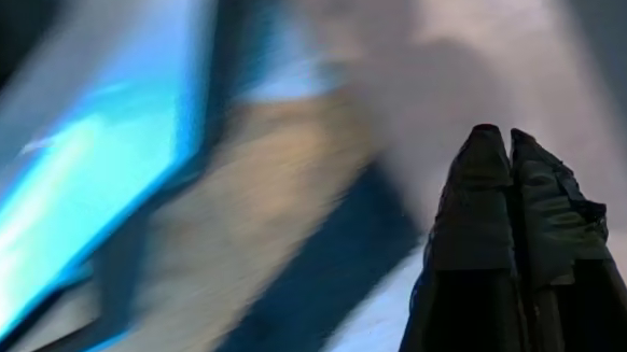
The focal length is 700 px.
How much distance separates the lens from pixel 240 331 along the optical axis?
0.703 m

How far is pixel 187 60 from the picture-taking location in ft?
1.222

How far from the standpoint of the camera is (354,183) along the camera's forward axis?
621 mm

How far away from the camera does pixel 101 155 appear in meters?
0.405

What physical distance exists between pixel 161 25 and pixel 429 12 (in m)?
0.256

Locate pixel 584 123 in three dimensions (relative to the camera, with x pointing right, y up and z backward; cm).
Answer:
(22.3, 4.4, -54.4)

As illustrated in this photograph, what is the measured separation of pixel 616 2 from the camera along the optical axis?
1.662ft

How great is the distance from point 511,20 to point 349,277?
0.276m

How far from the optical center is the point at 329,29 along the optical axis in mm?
583

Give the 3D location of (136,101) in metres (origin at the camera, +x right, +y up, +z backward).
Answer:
(-0.090, 0.039, -0.388)

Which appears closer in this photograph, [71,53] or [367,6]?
[71,53]

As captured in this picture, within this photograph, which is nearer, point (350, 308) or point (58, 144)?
point (58, 144)

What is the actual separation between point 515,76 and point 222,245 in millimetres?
315

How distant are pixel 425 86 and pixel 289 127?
0.412ft

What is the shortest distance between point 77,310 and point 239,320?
0.758 feet

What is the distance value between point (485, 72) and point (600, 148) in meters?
0.115

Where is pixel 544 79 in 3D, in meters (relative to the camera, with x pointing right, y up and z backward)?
(0.188, 0.079, -0.542)

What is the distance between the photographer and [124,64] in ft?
1.244

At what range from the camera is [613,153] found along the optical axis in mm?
545

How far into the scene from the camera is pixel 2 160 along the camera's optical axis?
0.420 metres
